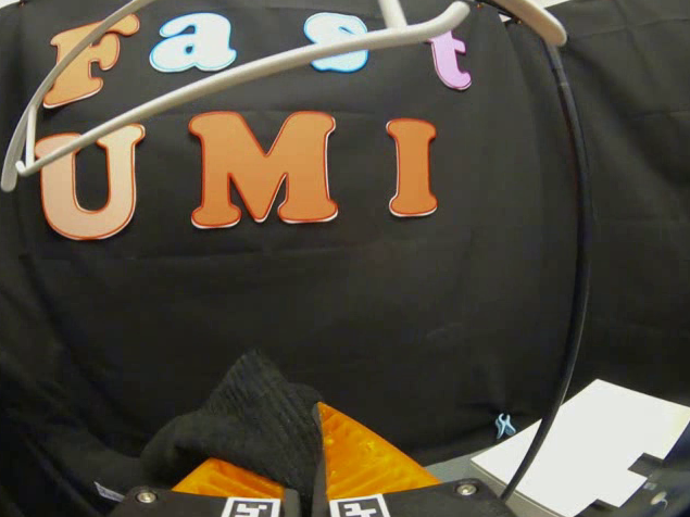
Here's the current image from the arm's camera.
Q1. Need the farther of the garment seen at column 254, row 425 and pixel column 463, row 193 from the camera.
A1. pixel column 463, row 193

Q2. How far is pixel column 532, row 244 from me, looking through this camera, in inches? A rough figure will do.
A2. 51 inches

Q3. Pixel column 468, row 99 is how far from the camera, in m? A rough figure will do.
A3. 1.10 metres

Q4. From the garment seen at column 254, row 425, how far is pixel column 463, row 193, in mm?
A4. 1134 millimetres

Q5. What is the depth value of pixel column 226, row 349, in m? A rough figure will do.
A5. 0.88 metres

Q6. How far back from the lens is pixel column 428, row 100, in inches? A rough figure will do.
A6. 40 inches

